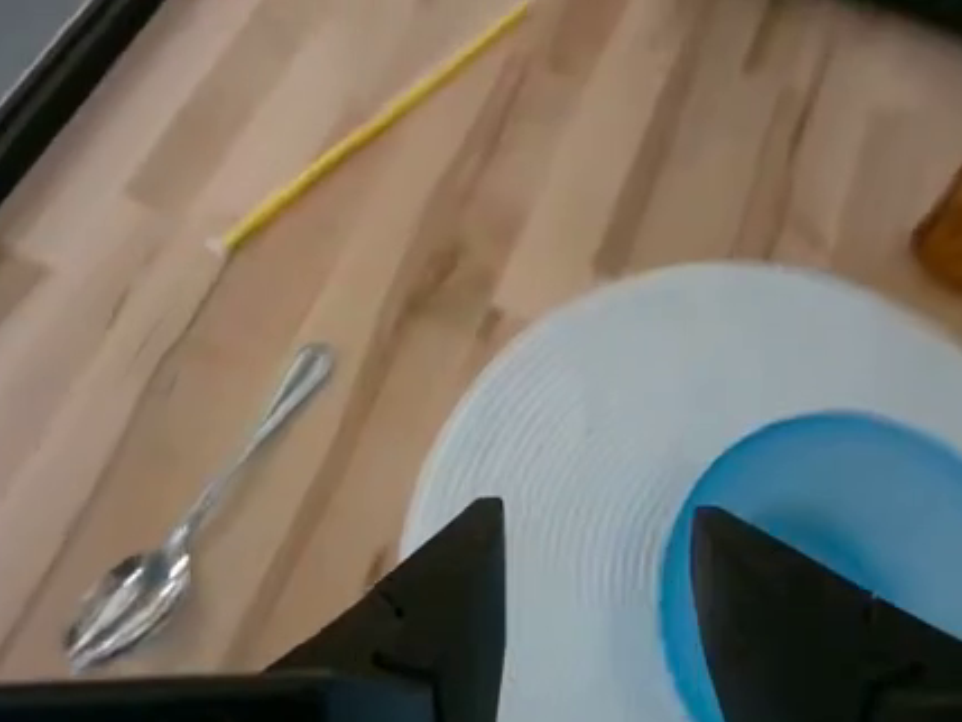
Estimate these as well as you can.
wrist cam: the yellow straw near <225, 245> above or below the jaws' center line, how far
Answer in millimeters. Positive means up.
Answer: 4
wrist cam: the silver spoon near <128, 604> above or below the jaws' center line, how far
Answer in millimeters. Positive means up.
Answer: -139
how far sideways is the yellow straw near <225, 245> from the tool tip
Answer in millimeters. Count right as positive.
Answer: -185
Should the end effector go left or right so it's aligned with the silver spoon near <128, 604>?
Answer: left
